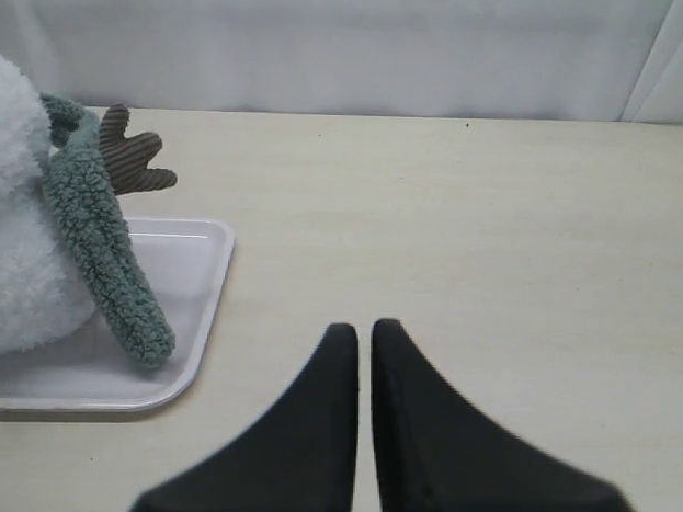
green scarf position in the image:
(103,263)
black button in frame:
no
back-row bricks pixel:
not in frame
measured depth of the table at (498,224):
518 mm
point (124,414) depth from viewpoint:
340 mm
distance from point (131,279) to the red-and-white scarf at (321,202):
no red-and-white scarf in view
